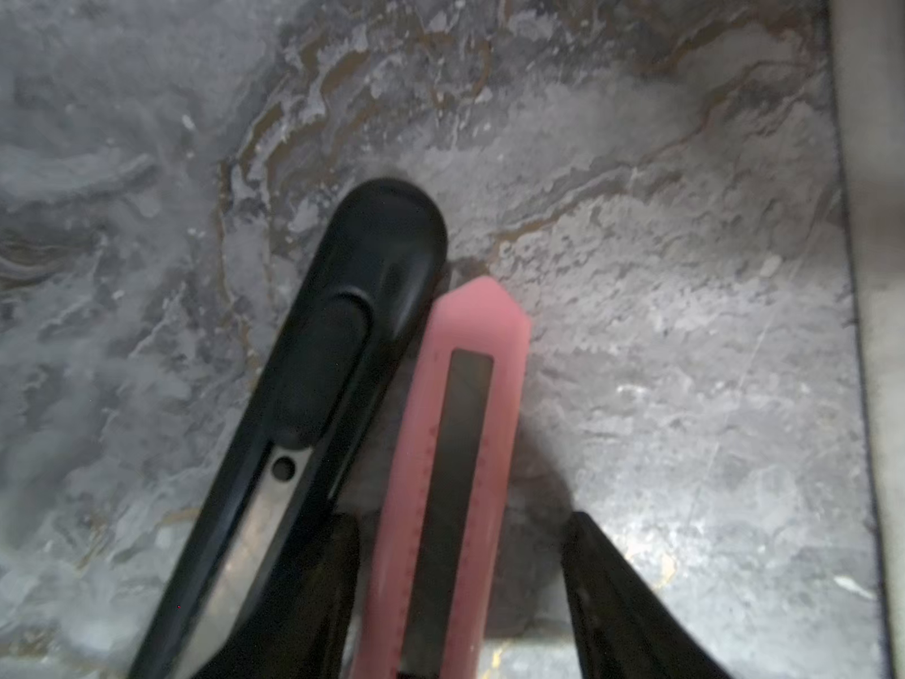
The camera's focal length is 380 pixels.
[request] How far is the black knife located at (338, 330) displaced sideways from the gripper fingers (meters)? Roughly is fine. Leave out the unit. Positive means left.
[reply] +0.03
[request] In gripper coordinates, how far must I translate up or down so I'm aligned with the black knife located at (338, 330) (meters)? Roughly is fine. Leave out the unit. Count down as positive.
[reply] -0.05
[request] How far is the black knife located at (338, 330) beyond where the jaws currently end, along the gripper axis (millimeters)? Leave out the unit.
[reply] 10
